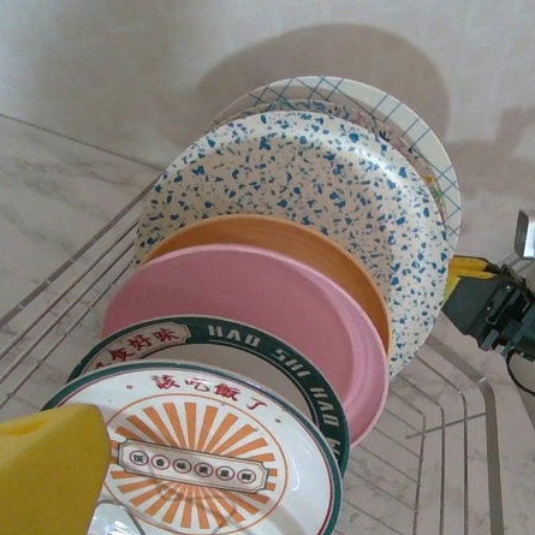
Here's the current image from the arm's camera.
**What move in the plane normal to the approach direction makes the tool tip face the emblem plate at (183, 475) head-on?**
left: 0.09 m; down: 0.17 m

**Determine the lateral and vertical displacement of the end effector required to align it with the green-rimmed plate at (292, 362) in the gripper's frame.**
left: 0.03 m; down: 0.10 m

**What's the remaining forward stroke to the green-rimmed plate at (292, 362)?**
0.15 m

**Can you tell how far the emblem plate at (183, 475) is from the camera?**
0.28 m

